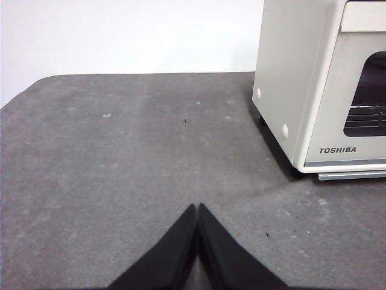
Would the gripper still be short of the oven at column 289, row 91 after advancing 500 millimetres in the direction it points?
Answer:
no
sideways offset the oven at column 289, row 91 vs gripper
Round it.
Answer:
right 4 inches
